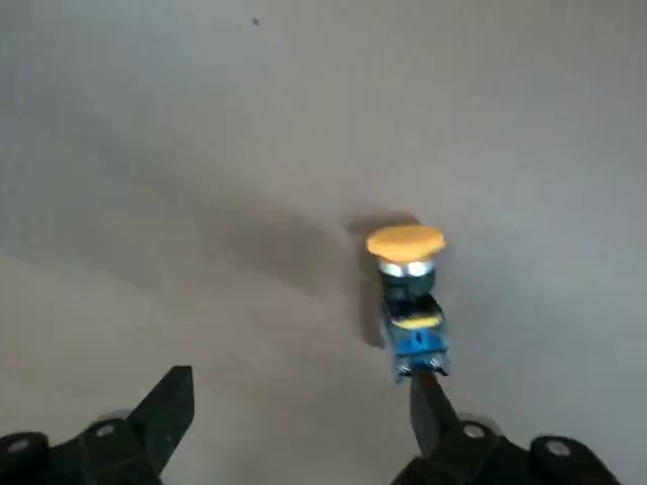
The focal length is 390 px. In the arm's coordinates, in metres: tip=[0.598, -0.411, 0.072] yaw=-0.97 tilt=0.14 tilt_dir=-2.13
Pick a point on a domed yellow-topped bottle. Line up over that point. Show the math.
Domed yellow-topped bottle: pixel (410, 297)
Going straight down, the gripper lands at: (306, 302)
Gap right in the image ≈ 0.055 m
Gap up in the image ≈ 0.011 m
Image right, in the arm's axes = (cos(yaw), sin(yaw)) = (cos(-0.97), sin(-0.97)) = (0.565, -0.825)
Image up, in the arm's axes = (-sin(yaw), cos(yaw)) = (0.825, 0.565)
Move = gap right × image right + gap up × image up = 0.055 × (0.565, -0.825) + 0.011 × (0.825, 0.565) = (0.040, -0.039) m
New position = tip + move = (0.598, -0.411) + (0.040, -0.039) = (0.638, -0.450) m
Length of the move = √(0.040² + (-0.039)²) = 0.056 m
Lined up before moving (within 0.02 m)? 0.056 ≥ 0.02, so no
